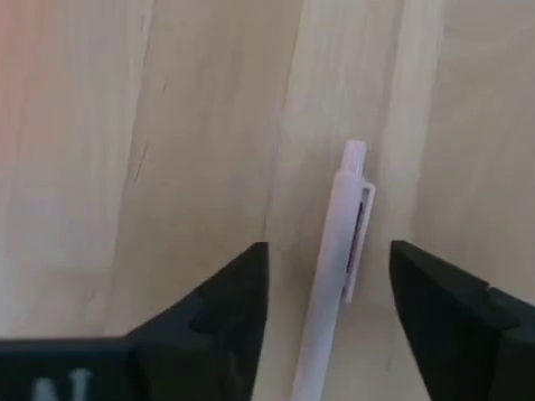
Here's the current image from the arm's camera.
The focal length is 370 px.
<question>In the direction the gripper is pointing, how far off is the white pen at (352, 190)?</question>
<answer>roughly 1.4 cm</answer>
